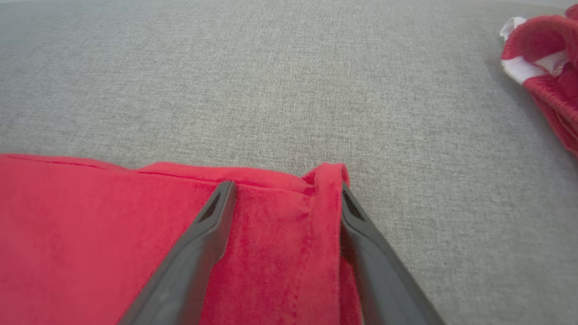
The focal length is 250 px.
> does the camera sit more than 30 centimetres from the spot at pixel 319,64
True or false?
False.
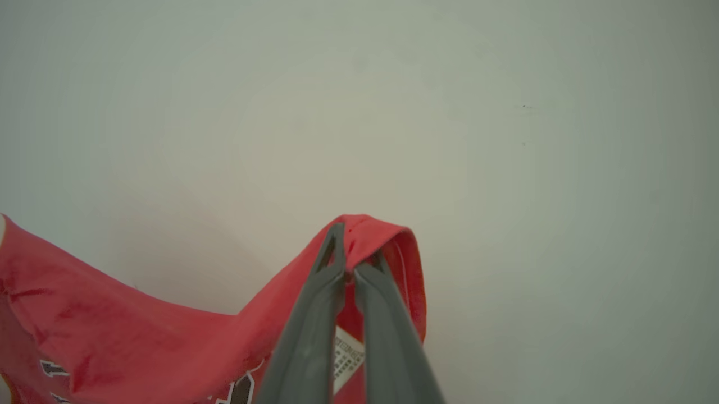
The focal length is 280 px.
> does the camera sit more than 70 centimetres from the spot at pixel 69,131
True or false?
False.
